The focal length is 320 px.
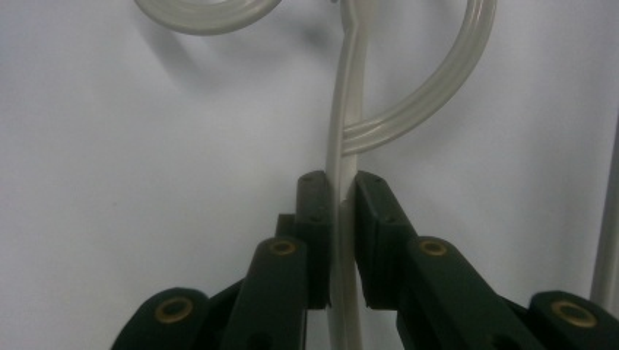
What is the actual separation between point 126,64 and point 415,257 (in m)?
0.14

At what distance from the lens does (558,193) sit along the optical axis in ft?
0.39

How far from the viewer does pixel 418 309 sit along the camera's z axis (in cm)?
6.4

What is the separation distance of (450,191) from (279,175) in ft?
0.22

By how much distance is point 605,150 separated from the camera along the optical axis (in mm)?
121

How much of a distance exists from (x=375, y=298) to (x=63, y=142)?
13.8cm

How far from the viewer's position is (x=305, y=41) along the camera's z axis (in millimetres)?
136

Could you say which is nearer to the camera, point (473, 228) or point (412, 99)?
point (412, 99)

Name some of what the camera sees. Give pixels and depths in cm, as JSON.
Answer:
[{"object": "thin bar", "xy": [343, 219], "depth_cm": 9.3}, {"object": "hook curl", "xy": [200, 15], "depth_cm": 9.8}]

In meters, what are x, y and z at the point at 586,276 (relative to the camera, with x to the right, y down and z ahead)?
(0.098, 0.036, 0.111)

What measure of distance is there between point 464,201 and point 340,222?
5.7 cm

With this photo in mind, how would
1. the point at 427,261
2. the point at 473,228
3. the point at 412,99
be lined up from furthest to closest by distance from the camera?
the point at 473,228 > the point at 412,99 > the point at 427,261

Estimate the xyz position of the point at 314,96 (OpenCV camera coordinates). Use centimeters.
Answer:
(0.2, -3.2, 13.1)

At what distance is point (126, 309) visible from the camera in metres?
0.12

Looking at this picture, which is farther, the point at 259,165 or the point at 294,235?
the point at 259,165

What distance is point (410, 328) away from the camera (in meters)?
0.07

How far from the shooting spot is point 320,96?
0.429ft

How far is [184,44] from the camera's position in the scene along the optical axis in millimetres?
139
